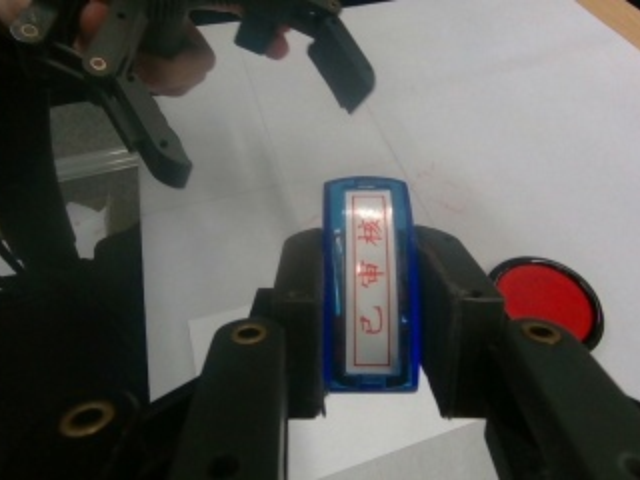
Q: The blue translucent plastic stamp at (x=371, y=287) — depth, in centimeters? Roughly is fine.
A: 9
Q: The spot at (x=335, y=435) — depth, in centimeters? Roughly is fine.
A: 23
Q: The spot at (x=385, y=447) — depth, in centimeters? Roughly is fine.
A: 22
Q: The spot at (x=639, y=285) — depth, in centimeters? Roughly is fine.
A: 27
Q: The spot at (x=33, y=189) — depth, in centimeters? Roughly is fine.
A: 42
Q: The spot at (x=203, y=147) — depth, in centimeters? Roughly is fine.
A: 36
